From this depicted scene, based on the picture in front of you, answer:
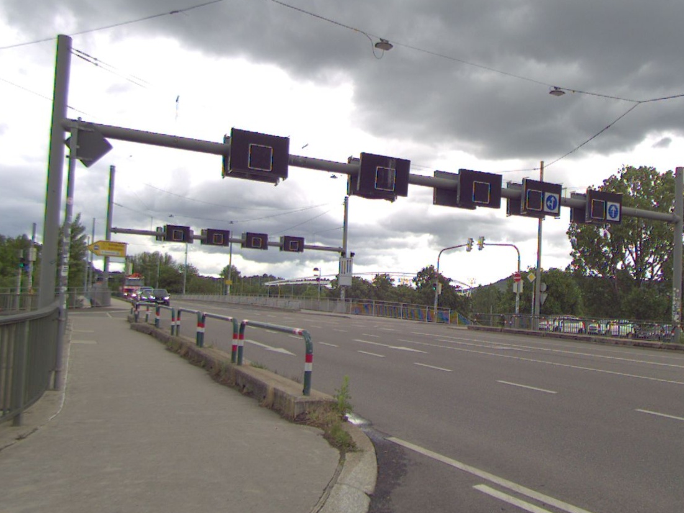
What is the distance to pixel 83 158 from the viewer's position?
8.19 metres

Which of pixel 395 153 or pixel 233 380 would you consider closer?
pixel 233 380

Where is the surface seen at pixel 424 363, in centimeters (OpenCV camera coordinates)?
(168, 207, 1221)

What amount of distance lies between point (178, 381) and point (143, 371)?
3.59 ft

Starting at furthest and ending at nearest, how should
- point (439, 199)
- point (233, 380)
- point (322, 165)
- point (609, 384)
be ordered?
point (439, 199)
point (322, 165)
point (609, 384)
point (233, 380)

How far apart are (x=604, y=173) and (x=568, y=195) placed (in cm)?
5289

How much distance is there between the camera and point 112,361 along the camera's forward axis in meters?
10.4

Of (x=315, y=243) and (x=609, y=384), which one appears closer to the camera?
(x=609, y=384)

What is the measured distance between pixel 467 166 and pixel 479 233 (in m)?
25.4

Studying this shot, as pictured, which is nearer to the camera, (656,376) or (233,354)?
(233,354)

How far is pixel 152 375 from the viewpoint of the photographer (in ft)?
29.7

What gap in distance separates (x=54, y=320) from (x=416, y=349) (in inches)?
359

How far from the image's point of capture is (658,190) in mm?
66084

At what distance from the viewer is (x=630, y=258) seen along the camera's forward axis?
69.8 meters

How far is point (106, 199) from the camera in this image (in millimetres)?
47935

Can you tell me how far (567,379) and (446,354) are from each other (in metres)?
4.31

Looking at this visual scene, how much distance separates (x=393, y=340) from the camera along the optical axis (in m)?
18.0

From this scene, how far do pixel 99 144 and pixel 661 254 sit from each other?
2679 inches

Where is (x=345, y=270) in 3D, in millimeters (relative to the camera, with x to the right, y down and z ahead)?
(420, 1249, 55201)

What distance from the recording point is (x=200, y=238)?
168 ft

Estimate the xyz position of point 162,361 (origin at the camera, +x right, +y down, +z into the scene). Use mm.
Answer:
(-3099, 1754, 10891)

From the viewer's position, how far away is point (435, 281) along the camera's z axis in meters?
50.9

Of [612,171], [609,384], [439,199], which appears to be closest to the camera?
[609,384]
